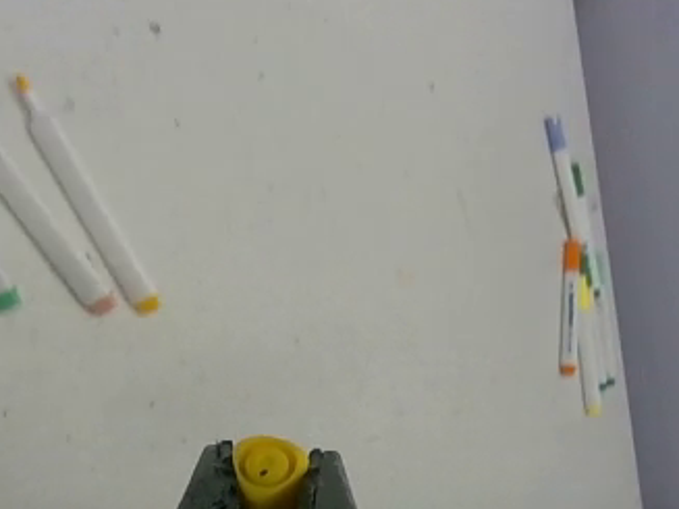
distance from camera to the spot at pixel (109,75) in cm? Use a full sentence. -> From the viewpoint of this photo, the spot at pixel (109,75) is 37.4 cm away.
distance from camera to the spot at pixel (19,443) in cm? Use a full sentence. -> From the viewpoint of this photo, the spot at pixel (19,443) is 30.7 cm away.
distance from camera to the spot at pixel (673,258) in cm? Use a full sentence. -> From the viewpoint of this photo, the spot at pixel (673,258) is 79.1 cm away.
